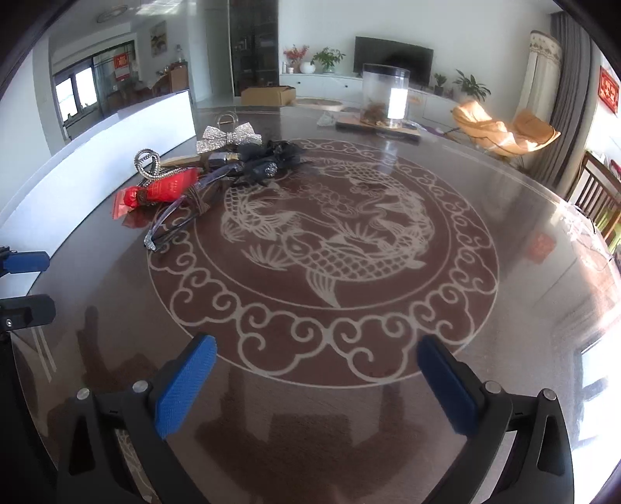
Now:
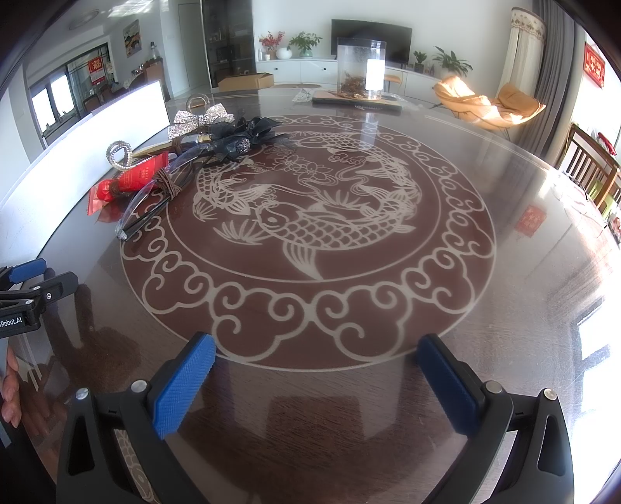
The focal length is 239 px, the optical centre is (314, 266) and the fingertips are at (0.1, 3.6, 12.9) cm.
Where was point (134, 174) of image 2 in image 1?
[163, 185]
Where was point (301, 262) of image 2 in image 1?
[322, 290]
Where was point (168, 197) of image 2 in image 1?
[196, 213]
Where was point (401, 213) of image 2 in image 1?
[414, 249]
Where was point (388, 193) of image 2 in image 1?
[403, 228]
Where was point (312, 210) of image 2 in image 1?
[333, 241]
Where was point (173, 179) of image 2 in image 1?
[200, 195]
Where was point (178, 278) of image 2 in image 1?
[206, 294]
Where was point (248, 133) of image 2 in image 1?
[276, 158]
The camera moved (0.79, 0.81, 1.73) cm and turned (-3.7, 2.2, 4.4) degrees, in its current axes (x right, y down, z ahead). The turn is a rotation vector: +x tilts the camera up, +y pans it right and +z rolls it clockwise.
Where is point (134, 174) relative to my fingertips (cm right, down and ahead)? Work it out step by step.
In image 1: (163, 185)
Lens distortion: too large to triangulate
Depth by eye ≈ 18.5 cm
Right of the camera ≈ -19.0 cm
Down from the camera ≈ -9.7 cm
From the fingertips = (right, down, depth) - fingertips = (-19.0, -9.7, 18.5) - (0.1, 3.6, 12.9) = (-19.1, -13.3, 5.6) cm
Between the fingers? no
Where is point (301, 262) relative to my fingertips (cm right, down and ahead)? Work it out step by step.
In image 1: (322, 290)
Lens distortion: small
Corrected for the turn = (322, 290) rotated by (3.7, -2.2, -4.4) degrees = (314, 274)
Parallax in x = 314 - 301 = 13 px
Pixels from centre = 314 - 314 = 0 px
Depth = (focal length * move right - pixels from centre * move ahead) / parallax = (239 * 0.79 - 0 * 1.73) / 13 = (188.81 - 0) / 13 = 188.81 / 13 = 14.5 cm
Right of the camera = (x - centre x) * depth / focal length = (301 - 314) * 14.5 / 239 = -0.8 cm
Down from the camera = (y - centre y) * depth / focal length = (262 - 266) * 14.5 / 239 = -0.2 cm
From the fingertips = (right, down, depth) - fingertips = (-0.8, -0.2, 14.5) - (0.1, 3.6, 12.9) = (-0.9, -3.8, 1.6) cm
Between the fingers? no
